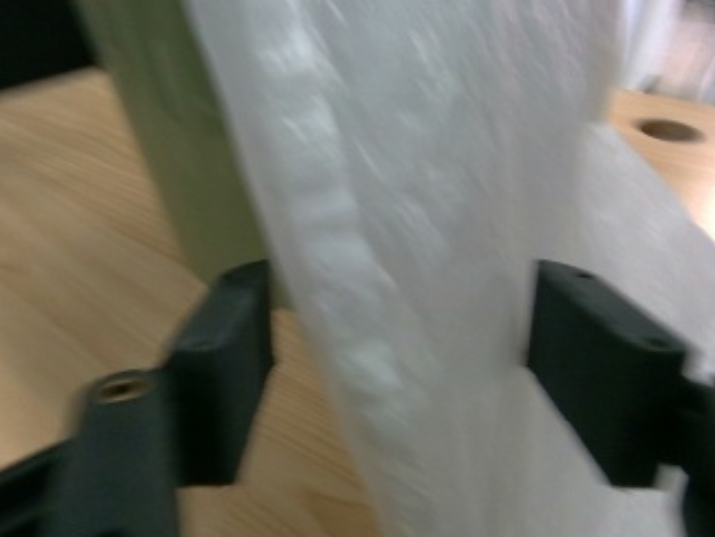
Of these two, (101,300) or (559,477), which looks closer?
(559,477)

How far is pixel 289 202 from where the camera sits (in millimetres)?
115

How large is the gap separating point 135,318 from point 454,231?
0.176 metres

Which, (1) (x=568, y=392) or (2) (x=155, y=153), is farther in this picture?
(2) (x=155, y=153)

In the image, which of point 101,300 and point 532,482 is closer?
point 532,482

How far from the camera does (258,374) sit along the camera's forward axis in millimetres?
86

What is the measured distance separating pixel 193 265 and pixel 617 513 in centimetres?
21.5

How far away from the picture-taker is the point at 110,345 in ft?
0.734

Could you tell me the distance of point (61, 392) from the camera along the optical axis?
0.203 metres

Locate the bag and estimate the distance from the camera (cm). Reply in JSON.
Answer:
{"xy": [412, 224], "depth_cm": 12.0}

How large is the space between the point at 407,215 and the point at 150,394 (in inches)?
2.96

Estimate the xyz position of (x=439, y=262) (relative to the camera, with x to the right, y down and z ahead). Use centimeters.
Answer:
(2.0, -0.1, 12.1)

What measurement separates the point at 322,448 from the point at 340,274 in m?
0.098

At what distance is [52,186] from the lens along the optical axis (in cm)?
34.0

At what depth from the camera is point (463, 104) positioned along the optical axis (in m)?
0.136

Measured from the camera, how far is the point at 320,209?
113 millimetres

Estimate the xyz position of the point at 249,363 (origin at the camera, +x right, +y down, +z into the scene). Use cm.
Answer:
(-1.8, 1.6, 8.0)

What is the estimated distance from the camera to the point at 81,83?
1.682 ft
